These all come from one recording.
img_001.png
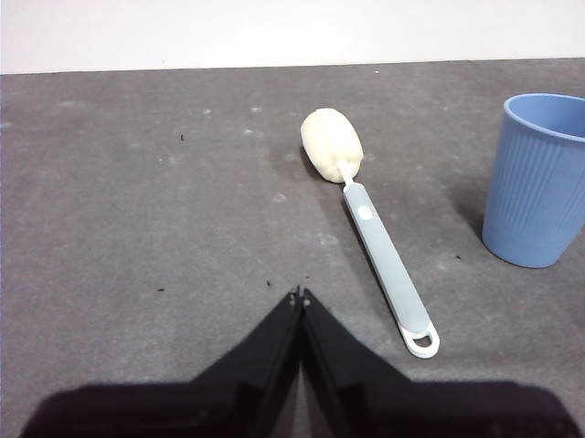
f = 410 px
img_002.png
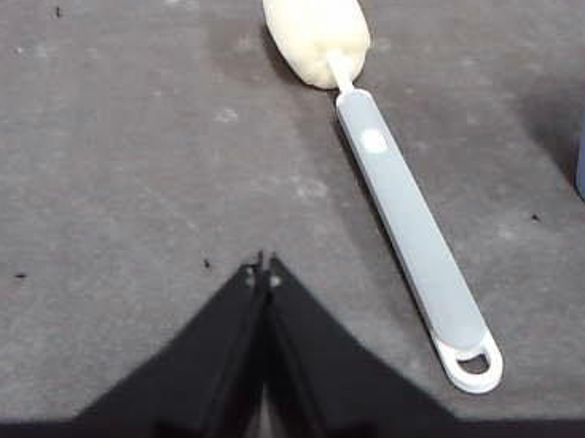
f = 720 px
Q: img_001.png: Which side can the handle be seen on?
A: right
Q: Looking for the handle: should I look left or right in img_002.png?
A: right
